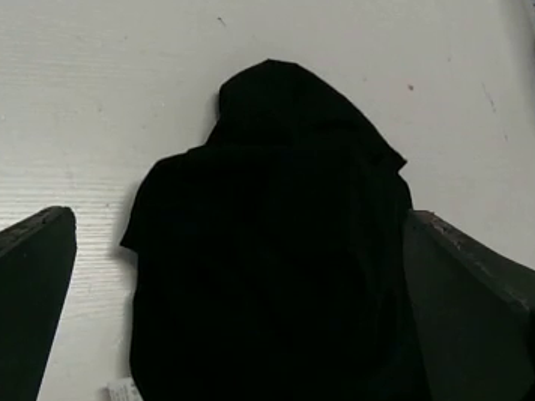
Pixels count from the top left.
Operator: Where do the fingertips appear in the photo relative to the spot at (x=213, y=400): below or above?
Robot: above
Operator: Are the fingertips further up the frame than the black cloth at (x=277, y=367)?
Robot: yes
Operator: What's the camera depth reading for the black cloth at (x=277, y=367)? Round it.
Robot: 40 cm
